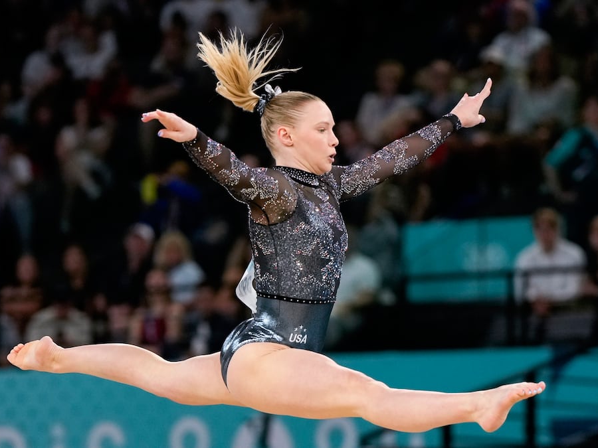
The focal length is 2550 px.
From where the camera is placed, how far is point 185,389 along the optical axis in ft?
27.3

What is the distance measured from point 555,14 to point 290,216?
970 cm

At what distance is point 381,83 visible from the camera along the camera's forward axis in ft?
59.6

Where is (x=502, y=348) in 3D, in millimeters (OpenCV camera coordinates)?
(1193, 728, 14950)

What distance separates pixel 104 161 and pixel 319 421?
536 cm

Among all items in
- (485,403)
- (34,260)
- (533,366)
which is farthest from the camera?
(34,260)

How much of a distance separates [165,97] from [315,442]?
5.49 m

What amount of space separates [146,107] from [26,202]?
1.23m

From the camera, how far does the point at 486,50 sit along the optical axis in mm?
17738

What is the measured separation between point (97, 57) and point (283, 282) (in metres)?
13.6

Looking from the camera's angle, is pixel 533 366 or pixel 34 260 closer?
pixel 533 366

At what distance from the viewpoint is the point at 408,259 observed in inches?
633

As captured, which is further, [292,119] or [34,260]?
[34,260]

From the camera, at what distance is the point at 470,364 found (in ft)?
48.8

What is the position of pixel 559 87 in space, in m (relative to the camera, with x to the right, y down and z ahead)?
(1.65, -0.87, 16.19)

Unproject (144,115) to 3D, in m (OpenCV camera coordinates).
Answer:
(-0.44, -0.31, 7.35)

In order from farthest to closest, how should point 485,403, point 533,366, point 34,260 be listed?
point 34,260, point 533,366, point 485,403

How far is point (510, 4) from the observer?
17.5 meters

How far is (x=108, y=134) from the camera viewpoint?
2016 cm

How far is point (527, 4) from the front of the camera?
17454 millimetres

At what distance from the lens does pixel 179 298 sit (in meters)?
17.4

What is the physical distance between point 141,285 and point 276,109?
9.07 m
